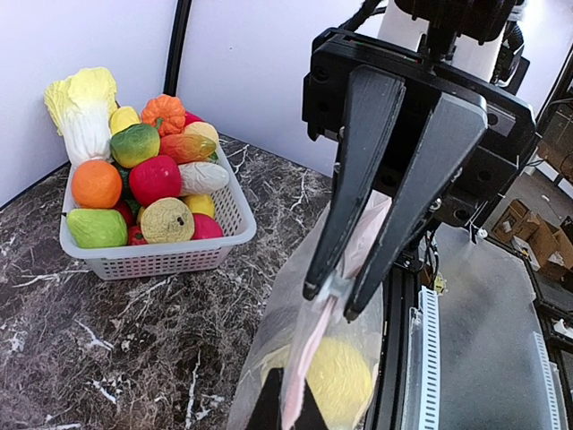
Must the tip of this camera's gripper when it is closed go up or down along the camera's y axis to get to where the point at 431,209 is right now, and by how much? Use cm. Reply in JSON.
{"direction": "up", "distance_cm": 5.7}

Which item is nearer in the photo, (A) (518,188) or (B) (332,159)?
(B) (332,159)

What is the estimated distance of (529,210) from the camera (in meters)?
2.36

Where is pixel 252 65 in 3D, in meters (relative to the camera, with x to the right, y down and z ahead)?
(-0.071, -0.408, 0.767)

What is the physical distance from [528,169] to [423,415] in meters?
0.68

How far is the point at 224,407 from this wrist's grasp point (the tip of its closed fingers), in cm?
29.3

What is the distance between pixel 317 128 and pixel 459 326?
1.838 feet

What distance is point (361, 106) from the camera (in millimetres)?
94

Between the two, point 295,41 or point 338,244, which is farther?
point 295,41

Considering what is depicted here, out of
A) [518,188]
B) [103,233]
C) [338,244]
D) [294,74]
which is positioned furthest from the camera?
[518,188]

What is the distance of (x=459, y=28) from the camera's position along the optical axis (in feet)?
0.22

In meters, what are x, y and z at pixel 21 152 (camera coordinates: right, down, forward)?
(-0.502, -0.123, 0.442)

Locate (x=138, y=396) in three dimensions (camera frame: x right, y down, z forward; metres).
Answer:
(-0.166, 0.213, 0.294)

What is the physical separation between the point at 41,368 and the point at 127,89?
0.68 metres

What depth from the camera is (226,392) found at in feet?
1.09

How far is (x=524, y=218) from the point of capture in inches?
93.91

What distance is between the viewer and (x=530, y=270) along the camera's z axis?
74.4 centimetres

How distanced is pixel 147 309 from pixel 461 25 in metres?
0.44

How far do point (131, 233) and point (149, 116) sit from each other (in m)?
0.20

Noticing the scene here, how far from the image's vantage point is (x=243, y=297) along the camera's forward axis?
0.45 metres

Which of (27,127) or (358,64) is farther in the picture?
(27,127)

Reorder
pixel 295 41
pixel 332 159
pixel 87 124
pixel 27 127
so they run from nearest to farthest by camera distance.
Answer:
1. pixel 87 124
2. pixel 27 127
3. pixel 295 41
4. pixel 332 159

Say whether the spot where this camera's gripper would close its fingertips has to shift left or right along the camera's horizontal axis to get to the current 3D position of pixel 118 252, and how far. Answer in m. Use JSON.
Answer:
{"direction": "left", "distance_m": 0.189}

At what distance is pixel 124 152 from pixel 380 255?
39.4cm

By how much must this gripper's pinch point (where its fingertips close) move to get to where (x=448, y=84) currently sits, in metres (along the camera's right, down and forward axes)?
(0.059, -0.102, 0.001)

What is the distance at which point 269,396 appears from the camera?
0.07m

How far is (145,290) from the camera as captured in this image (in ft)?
1.34
